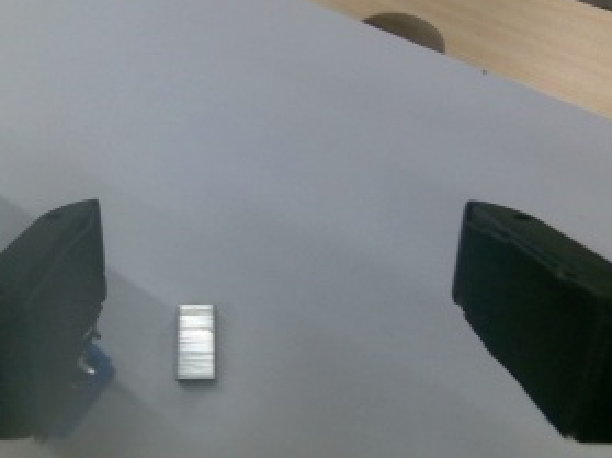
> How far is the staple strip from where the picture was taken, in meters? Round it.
~0.16 m
